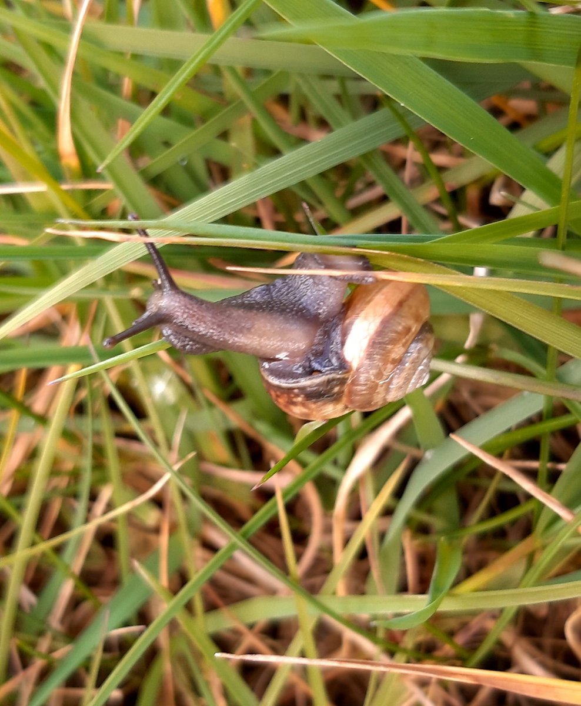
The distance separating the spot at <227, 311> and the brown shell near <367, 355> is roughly 0.7 inches.
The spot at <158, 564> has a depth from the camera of 4.7 inches.
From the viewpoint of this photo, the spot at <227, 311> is 3.6 inches away.
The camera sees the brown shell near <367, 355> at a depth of 3.4 inches.
